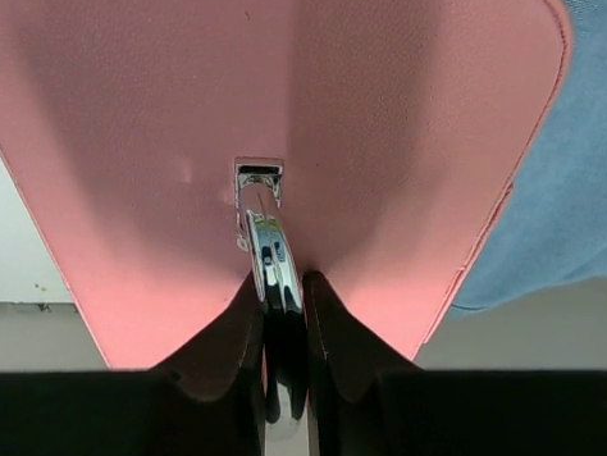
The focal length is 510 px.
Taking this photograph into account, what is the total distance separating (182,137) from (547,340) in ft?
1.328

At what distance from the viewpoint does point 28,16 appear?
86mm

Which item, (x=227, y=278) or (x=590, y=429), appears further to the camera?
(x=227, y=278)

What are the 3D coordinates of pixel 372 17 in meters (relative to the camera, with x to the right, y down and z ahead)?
(0.013, -0.039, 0.091)

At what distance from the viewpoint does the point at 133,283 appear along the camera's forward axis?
150 millimetres

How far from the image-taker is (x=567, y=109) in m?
0.218

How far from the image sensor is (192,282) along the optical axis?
0.151 meters

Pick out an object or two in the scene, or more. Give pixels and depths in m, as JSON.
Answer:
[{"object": "small pink boxy case", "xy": [260, 58], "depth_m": 0.097}, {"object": "shiny metal handle", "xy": [267, 244], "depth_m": 0.112}]

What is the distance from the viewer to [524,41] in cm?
9.6

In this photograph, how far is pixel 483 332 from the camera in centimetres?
42.5

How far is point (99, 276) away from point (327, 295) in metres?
0.071

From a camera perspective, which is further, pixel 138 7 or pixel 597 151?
pixel 597 151

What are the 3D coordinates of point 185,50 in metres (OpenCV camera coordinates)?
(-0.023, -0.034, 0.094)

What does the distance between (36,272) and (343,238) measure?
1.034 feet

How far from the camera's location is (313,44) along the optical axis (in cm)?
9.5

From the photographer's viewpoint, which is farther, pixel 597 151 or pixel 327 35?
pixel 597 151

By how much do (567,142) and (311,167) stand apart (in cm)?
16.8

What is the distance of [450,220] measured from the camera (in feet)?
0.446
